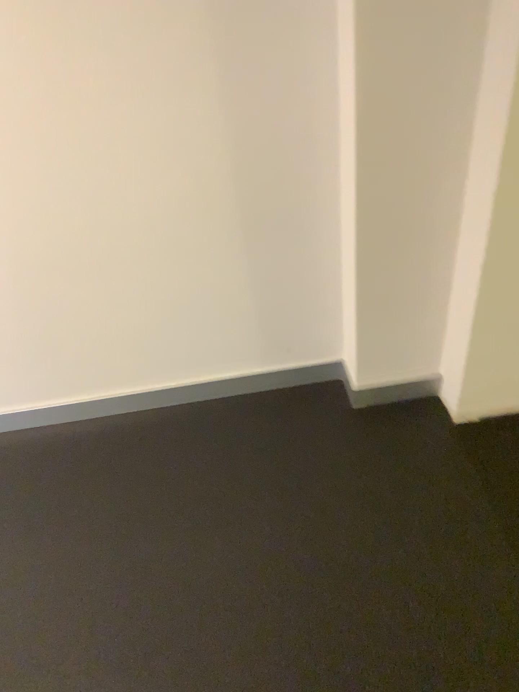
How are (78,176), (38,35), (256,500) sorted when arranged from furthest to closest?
1. (256,500)
2. (78,176)
3. (38,35)

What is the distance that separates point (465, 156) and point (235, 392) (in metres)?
0.95

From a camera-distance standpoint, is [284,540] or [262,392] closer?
[284,540]

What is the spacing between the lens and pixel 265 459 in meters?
1.62

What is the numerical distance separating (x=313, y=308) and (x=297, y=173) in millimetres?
416

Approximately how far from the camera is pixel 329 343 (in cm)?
172

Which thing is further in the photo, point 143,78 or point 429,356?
point 429,356

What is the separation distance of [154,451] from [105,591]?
42cm

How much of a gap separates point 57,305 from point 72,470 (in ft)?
1.62

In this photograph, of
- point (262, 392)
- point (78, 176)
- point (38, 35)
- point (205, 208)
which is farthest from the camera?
point (262, 392)

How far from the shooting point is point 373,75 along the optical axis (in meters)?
1.09

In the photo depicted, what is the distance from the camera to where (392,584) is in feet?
4.36

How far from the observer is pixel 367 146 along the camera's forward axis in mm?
1187

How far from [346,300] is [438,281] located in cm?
25

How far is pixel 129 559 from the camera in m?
1.45

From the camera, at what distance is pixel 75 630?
1334 mm

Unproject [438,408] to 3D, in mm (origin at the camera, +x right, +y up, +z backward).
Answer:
(524, -189, -1692)

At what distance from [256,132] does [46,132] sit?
17.8 inches

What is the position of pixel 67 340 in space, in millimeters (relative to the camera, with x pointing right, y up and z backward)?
(-543, 10, -1614)

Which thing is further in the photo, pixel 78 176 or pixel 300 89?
pixel 78 176

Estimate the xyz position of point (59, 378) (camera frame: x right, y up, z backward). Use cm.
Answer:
(-60, -10, -171)

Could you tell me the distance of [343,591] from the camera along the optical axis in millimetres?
1327

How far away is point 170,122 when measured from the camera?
1.23m
